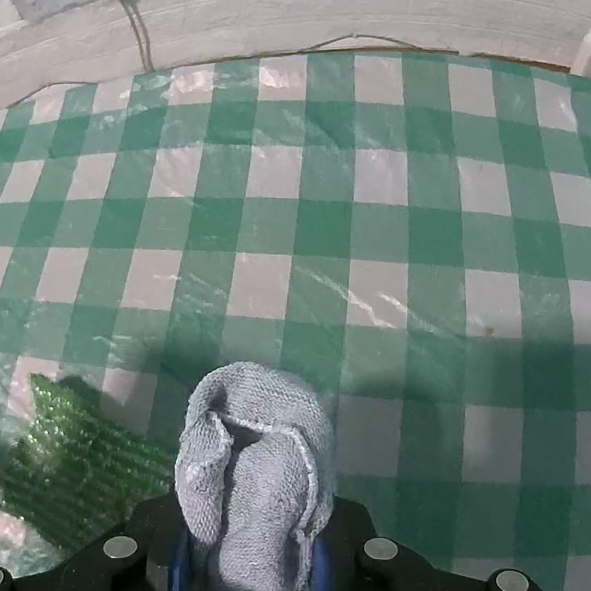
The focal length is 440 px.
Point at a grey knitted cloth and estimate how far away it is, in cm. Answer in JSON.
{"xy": [255, 486], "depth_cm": 9.1}
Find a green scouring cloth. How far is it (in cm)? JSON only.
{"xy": [76, 474], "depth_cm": 19.9}
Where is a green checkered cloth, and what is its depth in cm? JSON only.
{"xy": [497, 264], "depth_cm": 20.0}
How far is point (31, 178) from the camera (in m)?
0.268
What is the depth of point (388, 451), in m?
0.189
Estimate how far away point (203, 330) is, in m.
0.224
